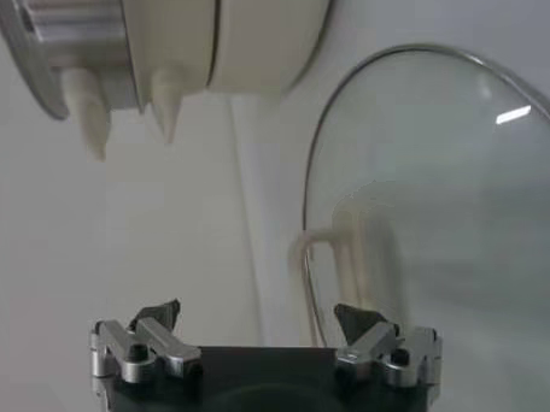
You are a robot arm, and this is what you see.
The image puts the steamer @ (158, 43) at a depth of 10.3 inches.
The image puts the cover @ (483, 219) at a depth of 8.0 inches.
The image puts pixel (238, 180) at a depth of 25.3 inches.
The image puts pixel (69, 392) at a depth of 22.5 inches.
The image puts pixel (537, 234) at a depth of 7.0 inches.
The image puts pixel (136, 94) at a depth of 11.6 inches.
